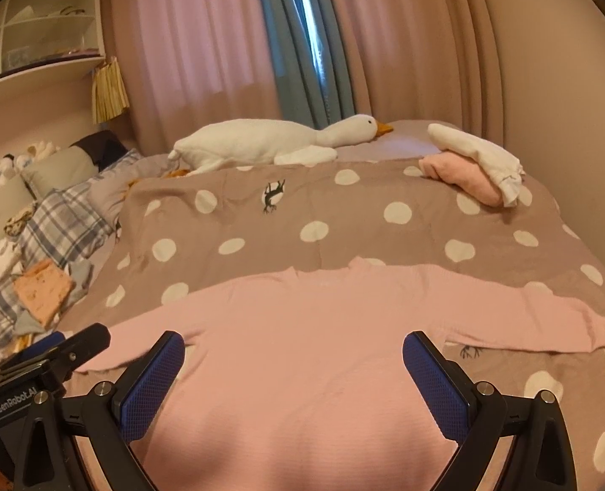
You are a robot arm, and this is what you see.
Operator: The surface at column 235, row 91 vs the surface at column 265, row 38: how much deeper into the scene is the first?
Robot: 18.6cm
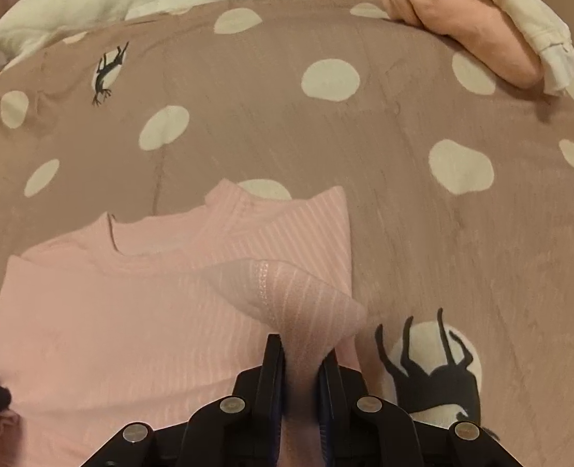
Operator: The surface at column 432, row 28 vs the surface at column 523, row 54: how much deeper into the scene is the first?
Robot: 6.5cm
